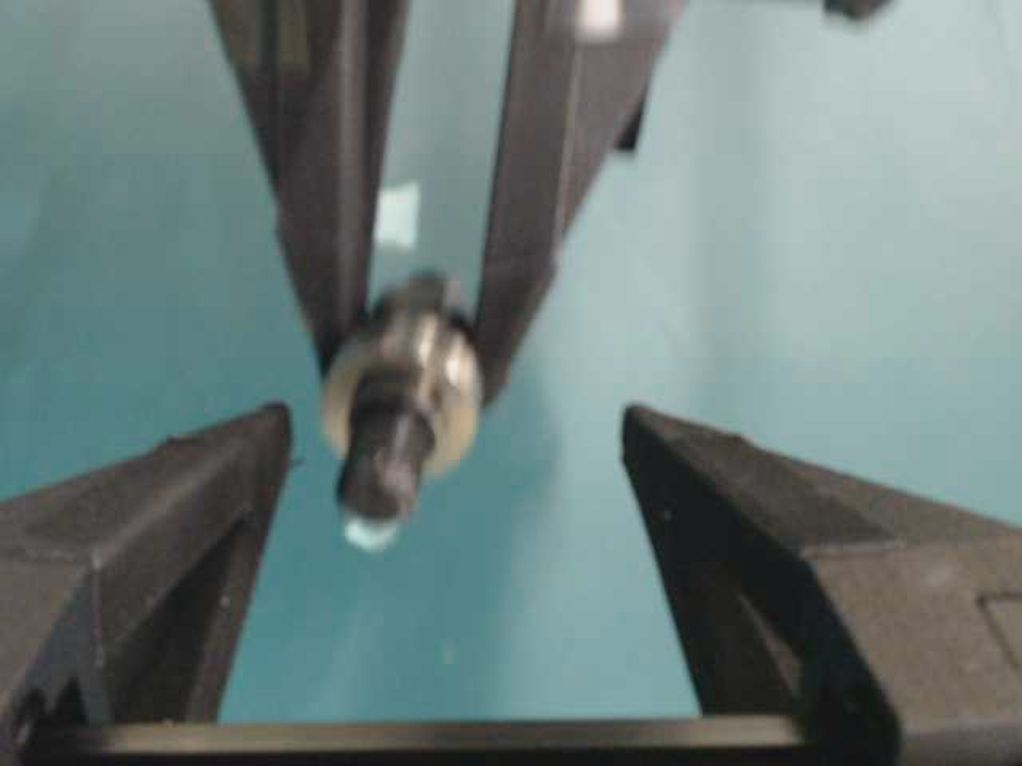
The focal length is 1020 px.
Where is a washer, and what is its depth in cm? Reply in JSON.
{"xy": [452, 385], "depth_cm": 10.1}
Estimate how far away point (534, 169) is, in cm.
10.0
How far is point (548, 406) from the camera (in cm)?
20.7
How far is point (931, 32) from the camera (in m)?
0.26
